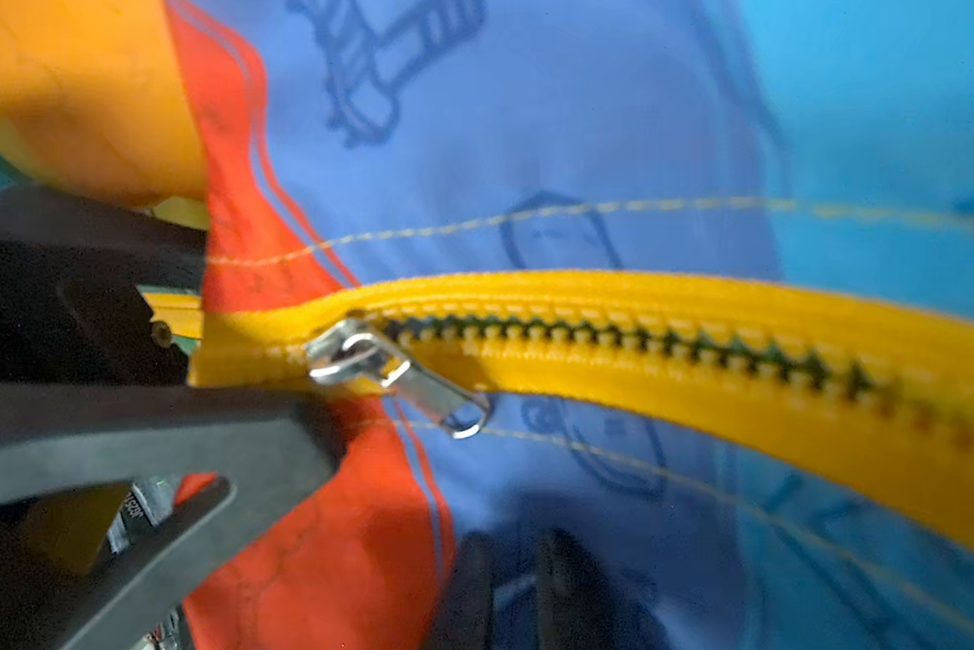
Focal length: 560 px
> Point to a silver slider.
360,358
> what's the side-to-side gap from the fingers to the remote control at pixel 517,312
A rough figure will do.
I can't answer that: there isn't a remote control in the photo.
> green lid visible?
No
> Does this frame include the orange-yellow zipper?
Yes
